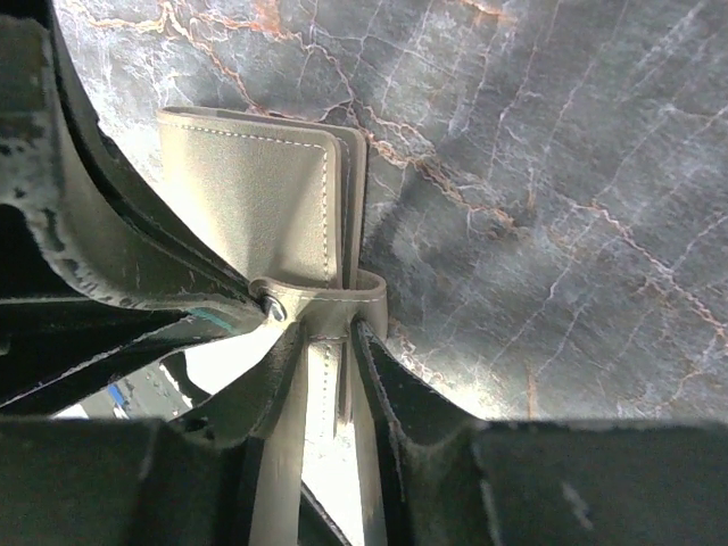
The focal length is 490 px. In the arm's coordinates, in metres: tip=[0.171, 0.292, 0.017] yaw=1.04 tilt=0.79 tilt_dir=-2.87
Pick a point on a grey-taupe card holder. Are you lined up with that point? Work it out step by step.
Grey-taupe card holder: at (263, 182)
Where the gripper would land if lowered straight down: (329, 331)
Offset right in the picture ≈ -0.018 m
Offset up in the picture ≈ 0.044 m
Picture right, in the arm's axes = (cos(yaw), sin(yaw)) = (cos(1.04), sin(1.04)) = (0.506, 0.862)
Picture up, in the arm's axes = (-sin(yaw), cos(yaw)) = (-0.862, 0.506)
Move = offset right × picture right + offset up × picture up = -0.018 × (0.506, 0.862) + 0.044 × (-0.862, 0.506) = (-0.047, 0.007) m
Target = tip + move = (0.171, 0.292) + (-0.047, 0.007) = (0.124, 0.299) m
Distance to move = √((-0.047)² + 0.007²) = 0.048 m
Lined up (within 0.02 m)? 0.048 ≥ 0.02, so no
